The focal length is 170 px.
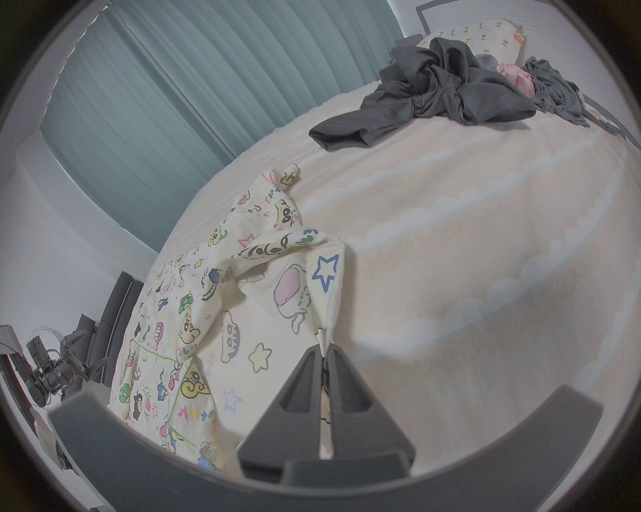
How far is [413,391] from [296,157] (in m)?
0.41

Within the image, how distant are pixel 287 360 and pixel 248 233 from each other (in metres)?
0.14

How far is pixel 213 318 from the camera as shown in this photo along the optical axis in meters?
0.14

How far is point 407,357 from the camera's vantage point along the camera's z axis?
0.263 ft

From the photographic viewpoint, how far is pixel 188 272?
27.0 cm

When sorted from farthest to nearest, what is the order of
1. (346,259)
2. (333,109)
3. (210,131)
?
(210,131) > (333,109) > (346,259)

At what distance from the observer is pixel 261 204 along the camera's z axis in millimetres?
209

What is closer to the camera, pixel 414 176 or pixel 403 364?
pixel 403 364

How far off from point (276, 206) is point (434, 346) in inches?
7.83

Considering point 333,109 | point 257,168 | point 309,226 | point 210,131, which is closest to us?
point 309,226

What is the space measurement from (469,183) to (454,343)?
0.13 meters

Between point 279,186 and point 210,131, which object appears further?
point 210,131

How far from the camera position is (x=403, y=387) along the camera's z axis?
7.2 centimetres

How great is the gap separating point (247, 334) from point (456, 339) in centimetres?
15.0

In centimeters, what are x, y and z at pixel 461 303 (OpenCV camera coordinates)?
(8.1, 2.7, 8.0)

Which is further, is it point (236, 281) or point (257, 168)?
point (257, 168)

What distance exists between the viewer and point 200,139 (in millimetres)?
1024

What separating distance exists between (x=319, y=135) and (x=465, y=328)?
32.9cm

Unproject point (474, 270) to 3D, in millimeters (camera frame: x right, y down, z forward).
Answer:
(96, 9, 85)

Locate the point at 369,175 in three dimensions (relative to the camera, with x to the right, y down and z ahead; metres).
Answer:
(0.055, -0.090, 0.178)

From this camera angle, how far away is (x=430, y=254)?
0.344 ft

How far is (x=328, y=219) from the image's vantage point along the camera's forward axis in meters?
0.17

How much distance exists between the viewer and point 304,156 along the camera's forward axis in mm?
317
